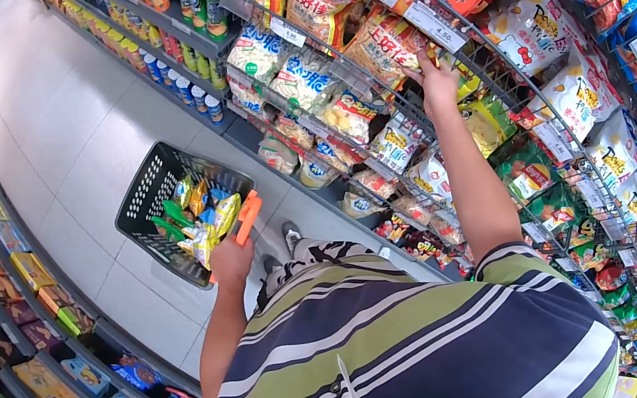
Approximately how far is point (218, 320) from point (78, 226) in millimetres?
1545

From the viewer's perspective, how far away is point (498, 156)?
714mm

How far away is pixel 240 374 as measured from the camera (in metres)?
0.320

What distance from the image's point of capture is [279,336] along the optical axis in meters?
0.357

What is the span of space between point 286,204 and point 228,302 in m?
1.100

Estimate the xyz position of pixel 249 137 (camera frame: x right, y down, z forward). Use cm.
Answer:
(-33.2, -28.8, 135.2)

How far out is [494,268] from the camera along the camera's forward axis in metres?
0.277

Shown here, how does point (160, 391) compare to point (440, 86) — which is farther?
point (160, 391)

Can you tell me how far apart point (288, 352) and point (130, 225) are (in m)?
0.960

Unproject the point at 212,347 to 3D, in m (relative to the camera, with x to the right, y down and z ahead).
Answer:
(-0.170, 0.232, 0.399)

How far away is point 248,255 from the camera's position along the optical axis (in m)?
0.636

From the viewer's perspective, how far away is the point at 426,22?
36.8cm

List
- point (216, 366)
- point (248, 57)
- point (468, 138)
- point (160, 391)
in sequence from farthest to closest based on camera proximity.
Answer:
1. point (160, 391)
2. point (248, 57)
3. point (468, 138)
4. point (216, 366)

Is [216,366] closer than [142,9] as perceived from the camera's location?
Yes

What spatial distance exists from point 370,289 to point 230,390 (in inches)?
9.14

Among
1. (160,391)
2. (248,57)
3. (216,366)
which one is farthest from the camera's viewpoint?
(160,391)

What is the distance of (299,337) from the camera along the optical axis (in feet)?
1.103

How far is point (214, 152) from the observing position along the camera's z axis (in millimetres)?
1526

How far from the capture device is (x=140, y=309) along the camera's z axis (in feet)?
4.166

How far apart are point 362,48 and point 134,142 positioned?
143.8 cm

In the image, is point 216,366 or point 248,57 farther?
point 248,57

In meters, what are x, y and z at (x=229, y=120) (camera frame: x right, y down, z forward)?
(-0.437, -0.378, 1.361)

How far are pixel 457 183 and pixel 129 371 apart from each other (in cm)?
144.1
